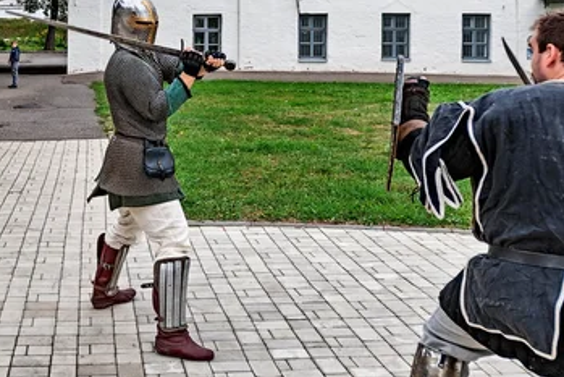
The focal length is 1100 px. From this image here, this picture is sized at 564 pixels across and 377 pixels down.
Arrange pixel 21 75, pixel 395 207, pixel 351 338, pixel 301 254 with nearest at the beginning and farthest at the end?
1. pixel 351 338
2. pixel 301 254
3. pixel 395 207
4. pixel 21 75

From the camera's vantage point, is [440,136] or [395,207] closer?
[440,136]

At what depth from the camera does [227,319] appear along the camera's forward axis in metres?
7.23

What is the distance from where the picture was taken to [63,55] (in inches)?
2179

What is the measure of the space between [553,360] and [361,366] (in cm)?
269

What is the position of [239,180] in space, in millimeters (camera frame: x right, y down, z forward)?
(-509, -99, 13374)

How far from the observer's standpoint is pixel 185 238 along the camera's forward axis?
255 inches

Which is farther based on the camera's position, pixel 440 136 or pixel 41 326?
pixel 41 326

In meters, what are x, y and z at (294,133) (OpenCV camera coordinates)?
(0.21, -0.91, 18.10)

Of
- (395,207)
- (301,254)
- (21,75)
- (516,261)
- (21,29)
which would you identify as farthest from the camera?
(21,29)

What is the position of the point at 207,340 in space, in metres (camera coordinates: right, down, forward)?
(-0.45, 0.92, 6.71)

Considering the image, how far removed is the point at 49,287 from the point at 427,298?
2.77 metres

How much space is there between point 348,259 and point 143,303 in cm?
225

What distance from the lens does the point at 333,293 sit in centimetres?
798

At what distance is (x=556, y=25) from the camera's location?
370 cm

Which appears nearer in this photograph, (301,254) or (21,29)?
(301,254)

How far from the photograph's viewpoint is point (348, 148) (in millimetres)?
16272

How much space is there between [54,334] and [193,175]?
6932 mm

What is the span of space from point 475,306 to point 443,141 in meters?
0.58

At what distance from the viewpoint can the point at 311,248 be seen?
32.1 feet

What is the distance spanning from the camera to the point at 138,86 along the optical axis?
644cm

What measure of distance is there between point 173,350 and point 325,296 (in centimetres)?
186

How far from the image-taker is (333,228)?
10.8 m
